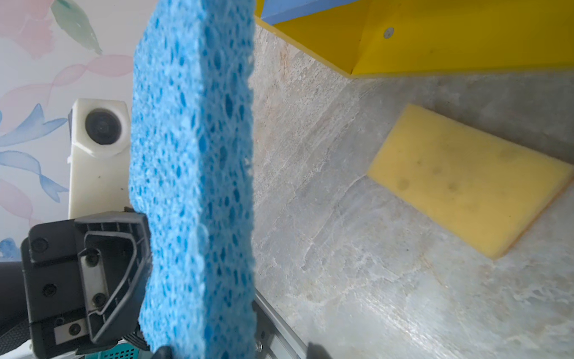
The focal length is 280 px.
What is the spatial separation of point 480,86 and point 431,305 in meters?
0.17

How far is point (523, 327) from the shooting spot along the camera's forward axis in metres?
0.22

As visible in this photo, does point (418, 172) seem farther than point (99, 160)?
Yes

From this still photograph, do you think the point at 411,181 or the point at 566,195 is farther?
the point at 411,181

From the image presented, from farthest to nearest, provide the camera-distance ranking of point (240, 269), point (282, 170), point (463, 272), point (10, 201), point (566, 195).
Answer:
1. point (10, 201)
2. point (282, 170)
3. point (463, 272)
4. point (566, 195)
5. point (240, 269)

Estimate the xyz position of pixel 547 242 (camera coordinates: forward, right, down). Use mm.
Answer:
(222, 172, 41)

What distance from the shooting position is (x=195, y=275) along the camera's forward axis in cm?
7.1

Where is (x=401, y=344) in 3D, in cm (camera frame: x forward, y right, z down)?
(27.1, 10.1, 14.1)

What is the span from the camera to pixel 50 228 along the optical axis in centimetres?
13.9

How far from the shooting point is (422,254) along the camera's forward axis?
27.2cm

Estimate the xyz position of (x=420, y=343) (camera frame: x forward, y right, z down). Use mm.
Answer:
(261, 112, 134)

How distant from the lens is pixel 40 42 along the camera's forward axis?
1.340 feet

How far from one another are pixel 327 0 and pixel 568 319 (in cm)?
24.5

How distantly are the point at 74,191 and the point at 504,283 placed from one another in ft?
1.01

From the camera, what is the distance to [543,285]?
0.22 metres

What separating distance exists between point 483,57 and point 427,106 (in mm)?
49

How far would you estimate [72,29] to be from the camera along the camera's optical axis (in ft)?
1.42

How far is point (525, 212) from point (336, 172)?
16.6cm

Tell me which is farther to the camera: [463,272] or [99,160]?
[463,272]

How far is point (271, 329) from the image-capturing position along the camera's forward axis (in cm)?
37.9

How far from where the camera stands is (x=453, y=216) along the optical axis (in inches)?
9.53

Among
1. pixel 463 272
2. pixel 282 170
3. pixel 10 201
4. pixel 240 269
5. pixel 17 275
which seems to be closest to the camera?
pixel 240 269

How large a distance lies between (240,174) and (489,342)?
25.1 cm
